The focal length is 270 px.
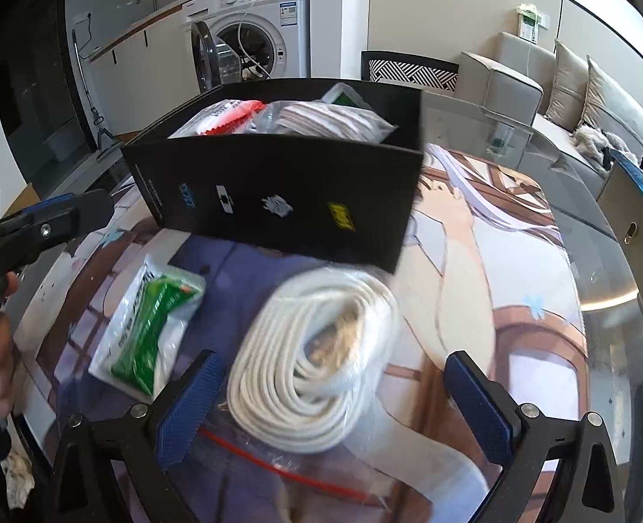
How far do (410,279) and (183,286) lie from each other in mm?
120

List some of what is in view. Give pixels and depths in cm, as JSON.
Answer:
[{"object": "green-and-white medicine sachet", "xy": [146, 322], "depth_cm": 10.8}, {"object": "black open box", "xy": [278, 195], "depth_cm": 12.4}]

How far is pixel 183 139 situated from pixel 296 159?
0.062m

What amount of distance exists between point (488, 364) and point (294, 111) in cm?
15.7

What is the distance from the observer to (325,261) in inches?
5.93

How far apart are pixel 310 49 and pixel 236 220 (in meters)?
1.081

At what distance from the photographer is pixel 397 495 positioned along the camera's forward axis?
7.4 centimetres

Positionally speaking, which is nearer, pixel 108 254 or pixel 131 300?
pixel 131 300

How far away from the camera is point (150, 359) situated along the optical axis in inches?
4.01

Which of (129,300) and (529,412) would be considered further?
(129,300)

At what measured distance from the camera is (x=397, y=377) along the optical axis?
10.8 centimetres

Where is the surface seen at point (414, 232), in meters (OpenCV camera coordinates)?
(0.059, -0.019, 0.164)

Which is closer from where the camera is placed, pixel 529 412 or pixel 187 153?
pixel 529 412

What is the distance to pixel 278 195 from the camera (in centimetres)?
12.4

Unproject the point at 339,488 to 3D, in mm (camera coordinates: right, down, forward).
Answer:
(6, 89, 78)

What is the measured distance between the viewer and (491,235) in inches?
6.37

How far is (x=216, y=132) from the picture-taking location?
11.8 centimetres

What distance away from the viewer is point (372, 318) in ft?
0.361
